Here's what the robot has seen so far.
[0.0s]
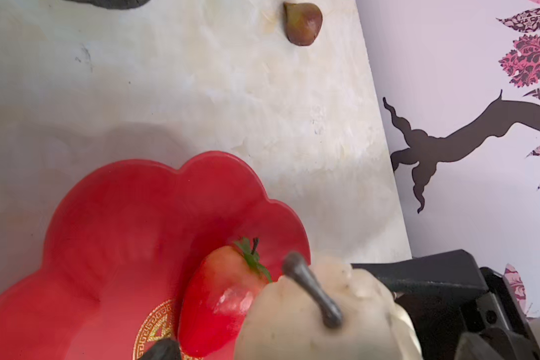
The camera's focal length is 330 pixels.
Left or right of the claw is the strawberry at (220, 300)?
left
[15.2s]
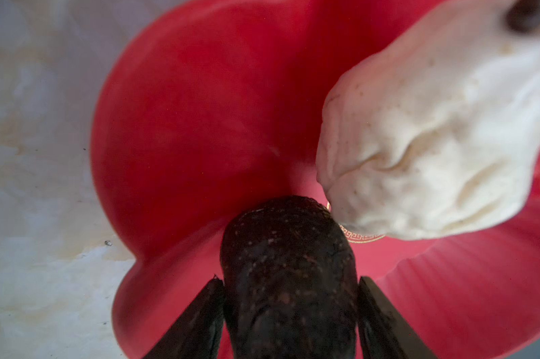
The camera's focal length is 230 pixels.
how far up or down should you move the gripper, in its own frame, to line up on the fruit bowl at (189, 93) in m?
0.076 m up
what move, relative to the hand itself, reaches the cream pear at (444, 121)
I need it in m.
0.037 m to the right, then 0.072 m up, then 0.010 m back
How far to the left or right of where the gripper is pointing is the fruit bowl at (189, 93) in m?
0.028 m to the left
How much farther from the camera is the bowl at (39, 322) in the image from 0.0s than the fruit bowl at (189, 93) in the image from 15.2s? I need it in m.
0.103 m
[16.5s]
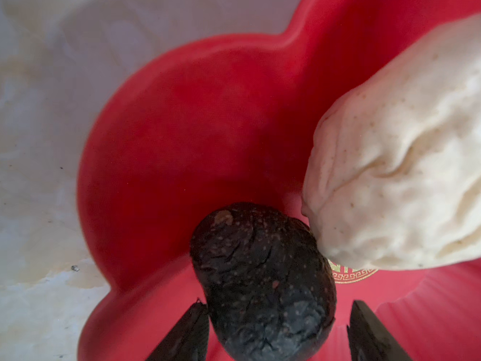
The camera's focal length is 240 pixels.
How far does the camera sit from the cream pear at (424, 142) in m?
0.060 m
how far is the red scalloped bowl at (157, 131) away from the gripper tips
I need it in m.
0.077 m
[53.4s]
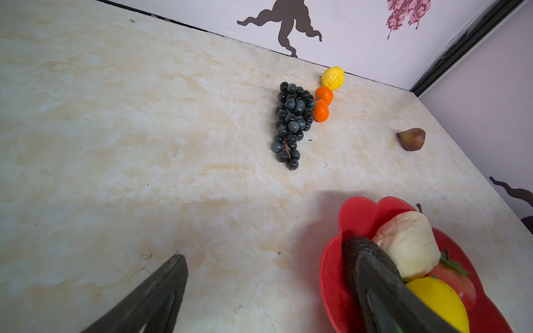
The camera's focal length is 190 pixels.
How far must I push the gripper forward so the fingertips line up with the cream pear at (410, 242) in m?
0.096 m
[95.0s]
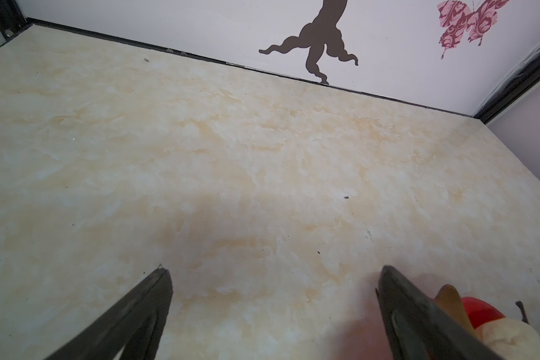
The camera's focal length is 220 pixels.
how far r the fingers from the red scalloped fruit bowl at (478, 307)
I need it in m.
0.272 m
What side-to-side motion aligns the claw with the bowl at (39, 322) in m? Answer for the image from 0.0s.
0.138 m to the left
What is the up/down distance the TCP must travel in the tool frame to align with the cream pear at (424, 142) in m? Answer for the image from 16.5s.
0.069 m up
